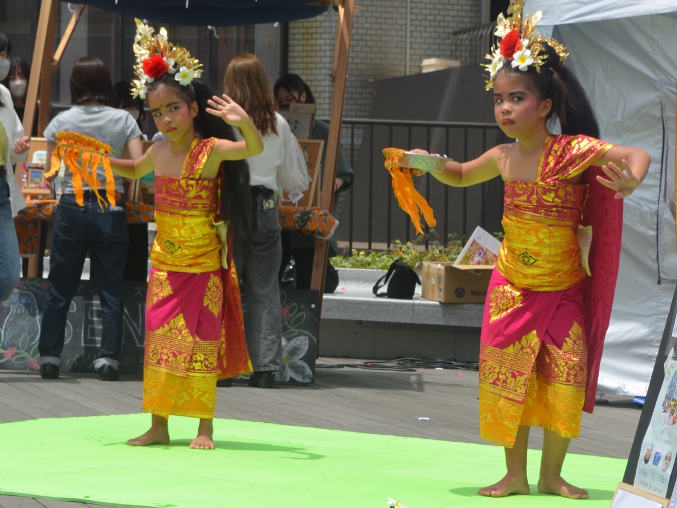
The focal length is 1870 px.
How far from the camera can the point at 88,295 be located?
40.8ft

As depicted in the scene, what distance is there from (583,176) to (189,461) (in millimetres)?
2021

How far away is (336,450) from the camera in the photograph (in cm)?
845

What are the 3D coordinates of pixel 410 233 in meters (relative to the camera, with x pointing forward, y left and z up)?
(20.23, -0.78, 0.23)

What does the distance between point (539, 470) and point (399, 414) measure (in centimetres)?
268

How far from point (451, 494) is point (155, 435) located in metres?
1.92

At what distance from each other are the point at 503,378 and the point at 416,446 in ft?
6.45

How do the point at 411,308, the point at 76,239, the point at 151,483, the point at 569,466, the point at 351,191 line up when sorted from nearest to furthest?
1. the point at 151,483
2. the point at 569,466
3. the point at 76,239
4. the point at 411,308
5. the point at 351,191

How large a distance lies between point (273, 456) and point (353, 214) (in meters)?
12.5

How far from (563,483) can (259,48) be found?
1664 centimetres

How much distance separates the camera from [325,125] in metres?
14.4

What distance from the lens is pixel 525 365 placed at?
6906 millimetres

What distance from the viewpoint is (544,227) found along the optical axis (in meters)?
6.96

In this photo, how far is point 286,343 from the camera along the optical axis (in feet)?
39.7

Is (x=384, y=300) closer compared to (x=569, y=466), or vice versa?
(x=569, y=466)

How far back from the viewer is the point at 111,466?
7448 millimetres

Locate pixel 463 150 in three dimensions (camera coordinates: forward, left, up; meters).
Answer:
(19.87, -1.33, 1.10)

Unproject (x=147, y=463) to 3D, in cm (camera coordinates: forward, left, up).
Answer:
(758, 78, -85)

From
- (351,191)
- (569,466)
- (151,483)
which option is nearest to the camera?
(151,483)

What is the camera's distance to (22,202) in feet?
36.4

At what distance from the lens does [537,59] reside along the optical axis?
6.98 m

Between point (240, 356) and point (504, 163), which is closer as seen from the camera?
point (504, 163)

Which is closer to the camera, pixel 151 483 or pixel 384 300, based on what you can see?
pixel 151 483
